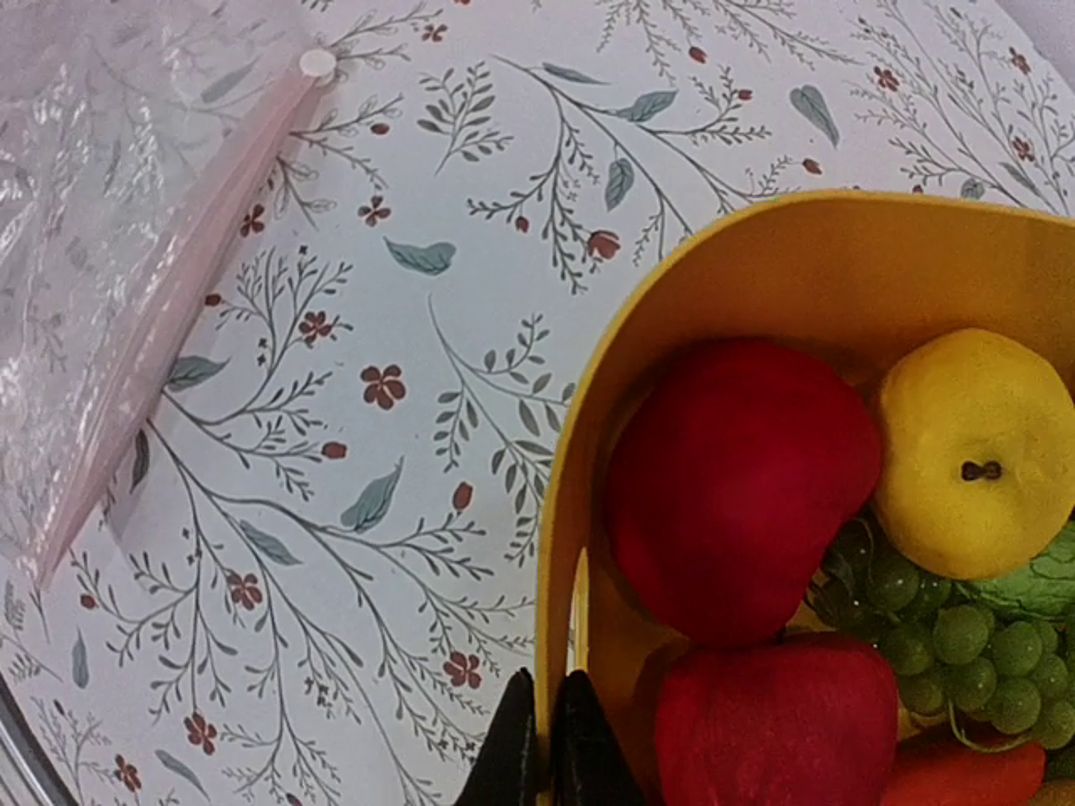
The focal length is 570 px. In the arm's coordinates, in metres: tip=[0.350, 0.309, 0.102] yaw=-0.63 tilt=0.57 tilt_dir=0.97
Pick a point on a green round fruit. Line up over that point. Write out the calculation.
Green round fruit: at (961, 630)
Going straight down, the gripper lands at: (552, 588)
Gap right in the image ≈ 0.128 m
Gap up in the image ≈ -0.017 m
Image right, in the arm's axes = (cos(yaw), sin(yaw)) = (cos(-0.63), sin(-0.63)) = (0.808, -0.589)
Image up, in the arm's axes = (-sin(yaw), cos(yaw)) = (0.589, 0.808)
Move = gap right * image right + gap up * image up = 0.128 * (0.808, -0.589) + (-0.017) * (0.589, 0.808) = (0.093, -0.089) m
Target = tip + move = (0.350, 0.309) + (0.093, -0.089) = (0.443, 0.220) m
Distance to move = sqrt(0.093^2 + (-0.089)^2) = 0.129 m
Lined up before the move (within 0.02 m)? 0.129 >= 0.02, so no
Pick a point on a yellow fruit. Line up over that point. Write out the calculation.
Yellow fruit: at (976, 491)
Going straight down, the gripper lands at: (552, 588)
Gap right in the image ≈ 0.117 m
Gap up in the image ≈ 0.028 m
Image right, in the arm's axes = (cos(yaw), sin(yaw)) = (cos(-0.63), sin(-0.63)) = (0.808, -0.589)
Image up, in the arm's axes = (-sin(yaw), cos(yaw)) = (0.589, 0.808)
Move = gap right * image right + gap up * image up = 0.117 * (0.808, -0.589) + 0.028 * (0.589, 0.808) = (0.111, -0.046) m
Target = tip + move = (0.350, 0.309) + (0.111, -0.046) = (0.461, 0.263) m
Distance to move = sqrt(0.111^2 + (-0.046)^2) = 0.120 m
Lined up before the move (within 0.02 m)? 0.120 >= 0.02, so no
